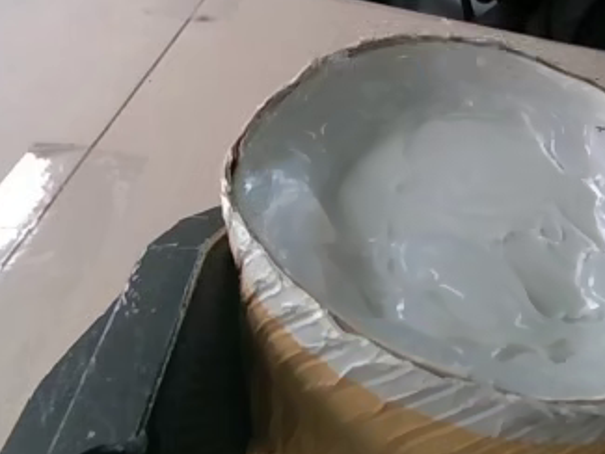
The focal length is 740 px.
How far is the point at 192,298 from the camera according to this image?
0.239ft

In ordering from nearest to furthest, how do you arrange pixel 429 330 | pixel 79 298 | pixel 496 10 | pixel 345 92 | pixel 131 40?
pixel 429 330 → pixel 345 92 → pixel 79 298 → pixel 131 40 → pixel 496 10

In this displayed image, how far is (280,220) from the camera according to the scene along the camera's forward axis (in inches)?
3.07

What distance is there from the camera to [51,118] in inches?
16.28

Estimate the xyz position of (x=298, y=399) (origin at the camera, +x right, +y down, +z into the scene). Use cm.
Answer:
(0.0, 1.7, 7.3)

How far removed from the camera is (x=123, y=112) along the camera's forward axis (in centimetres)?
42.7

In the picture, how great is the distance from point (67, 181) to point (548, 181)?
324mm

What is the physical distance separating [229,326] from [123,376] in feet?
0.056

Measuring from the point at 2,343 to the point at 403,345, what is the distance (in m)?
0.264

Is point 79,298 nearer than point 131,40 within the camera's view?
Yes

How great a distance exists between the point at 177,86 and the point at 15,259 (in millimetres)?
166

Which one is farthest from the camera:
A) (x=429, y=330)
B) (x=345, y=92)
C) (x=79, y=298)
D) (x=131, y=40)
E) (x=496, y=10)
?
(x=496, y=10)

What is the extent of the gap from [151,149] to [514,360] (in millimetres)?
354

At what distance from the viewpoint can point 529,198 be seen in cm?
8.6

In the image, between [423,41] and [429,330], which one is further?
[423,41]

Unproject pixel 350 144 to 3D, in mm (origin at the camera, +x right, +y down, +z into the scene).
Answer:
(6, -10, 90)

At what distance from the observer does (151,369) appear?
64 mm

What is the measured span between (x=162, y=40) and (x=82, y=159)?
143 millimetres

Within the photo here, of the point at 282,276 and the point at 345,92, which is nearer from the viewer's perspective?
the point at 282,276

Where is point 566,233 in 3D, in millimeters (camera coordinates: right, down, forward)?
(30, 1, 82)

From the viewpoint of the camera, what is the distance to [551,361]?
0.067m

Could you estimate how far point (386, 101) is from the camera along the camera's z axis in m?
0.094

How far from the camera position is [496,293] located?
0.075 metres
